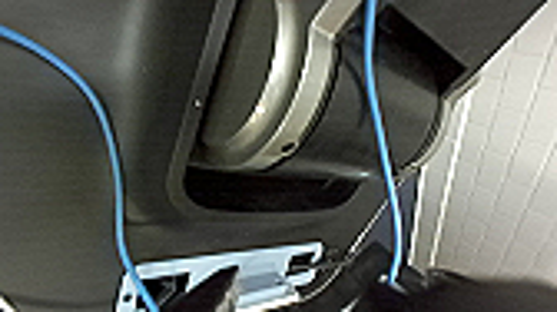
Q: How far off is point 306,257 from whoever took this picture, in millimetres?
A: 336 millimetres
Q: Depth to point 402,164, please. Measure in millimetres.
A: 224 millimetres
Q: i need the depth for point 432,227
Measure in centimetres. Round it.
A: 132 centimetres
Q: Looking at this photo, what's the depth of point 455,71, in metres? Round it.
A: 0.21 metres
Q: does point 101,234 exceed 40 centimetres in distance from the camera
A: no
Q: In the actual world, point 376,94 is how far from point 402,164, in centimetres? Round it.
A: 8 centimetres
